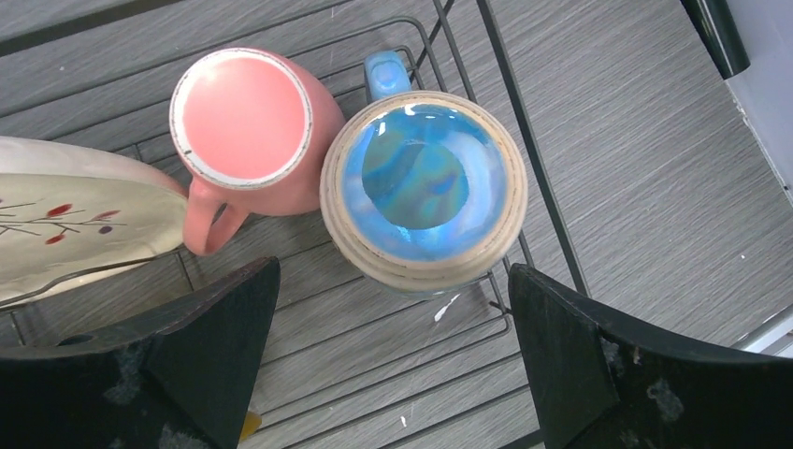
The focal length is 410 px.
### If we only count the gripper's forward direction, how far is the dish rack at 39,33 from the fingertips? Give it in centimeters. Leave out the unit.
19.3

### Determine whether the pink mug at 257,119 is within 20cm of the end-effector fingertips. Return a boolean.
true

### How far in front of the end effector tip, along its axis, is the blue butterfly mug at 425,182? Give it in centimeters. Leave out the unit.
3.2

